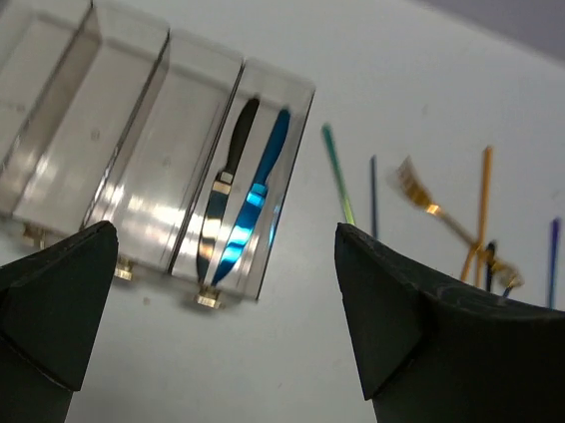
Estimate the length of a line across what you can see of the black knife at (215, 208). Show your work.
Real span ≈ 20.2 cm
Edge pixels: (196, 270), (250, 98)
Apparent span = sqrt((250 - 196)^2 + (270 - 98)^2) = 180 px
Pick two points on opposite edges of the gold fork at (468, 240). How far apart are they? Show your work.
Real span ≈ 19.2 cm
Edge pixels: (398, 167), (513, 287)
Apparent span = sqrt((513 - 398)^2 + (287 - 167)^2) = 166 px
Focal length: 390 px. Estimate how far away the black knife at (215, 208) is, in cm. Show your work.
Depth = focal length * real span / apparent span = 390 * 20.2 / 180 = 43.8 cm
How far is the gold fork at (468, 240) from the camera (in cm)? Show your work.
Depth = focal length * real span / apparent span = 390 * 19.2 / 166 = 45.1 cm
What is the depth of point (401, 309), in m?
0.086
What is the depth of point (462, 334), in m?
0.062
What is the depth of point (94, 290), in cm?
12.7
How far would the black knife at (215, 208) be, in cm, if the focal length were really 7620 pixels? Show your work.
Depth = focal length * real span / apparent span = 7620 * 20.2 / 180 = 855.1 cm
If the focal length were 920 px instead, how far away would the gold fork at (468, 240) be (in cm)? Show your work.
Depth = focal length * real span / apparent span = 920 * 19.2 / 166 = 106.4 cm
